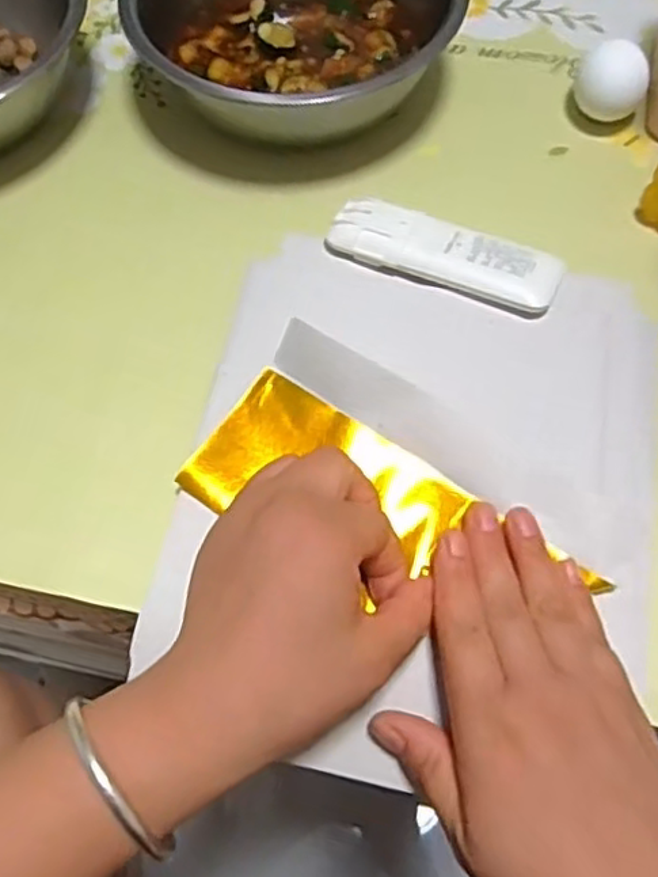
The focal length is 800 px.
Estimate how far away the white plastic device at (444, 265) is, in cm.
43.1
